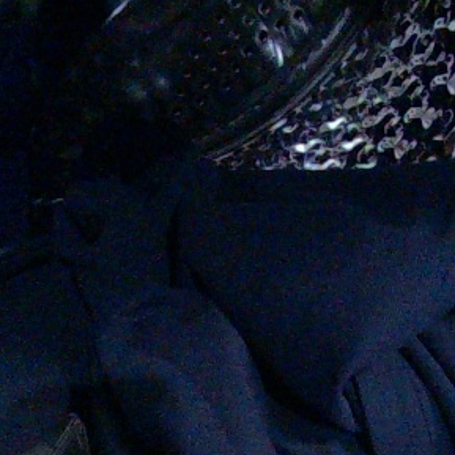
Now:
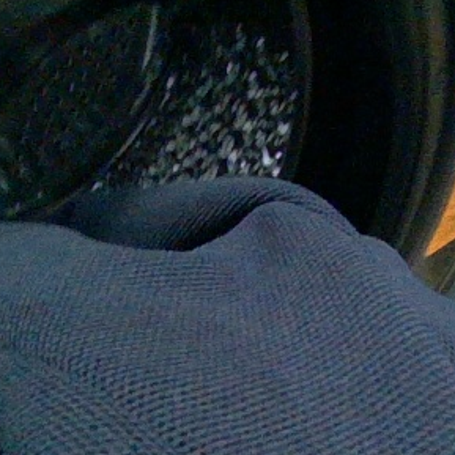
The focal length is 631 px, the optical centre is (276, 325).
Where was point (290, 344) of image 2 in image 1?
moved
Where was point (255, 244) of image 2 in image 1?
moved
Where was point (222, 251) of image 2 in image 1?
moved
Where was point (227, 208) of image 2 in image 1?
moved
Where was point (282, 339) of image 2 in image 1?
moved
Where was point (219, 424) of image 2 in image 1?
moved
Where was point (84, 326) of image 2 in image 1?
moved
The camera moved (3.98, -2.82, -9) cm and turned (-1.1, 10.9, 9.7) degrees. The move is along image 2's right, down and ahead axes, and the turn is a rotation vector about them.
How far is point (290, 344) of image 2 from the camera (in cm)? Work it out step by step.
Same point in image 1: it moved, so can't triangulate
Depth by eye ≈ 7.0 cm
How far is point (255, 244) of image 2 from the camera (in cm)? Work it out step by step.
Same point in image 1: it moved, so can't triangulate
Depth by eye ≈ 8.9 cm
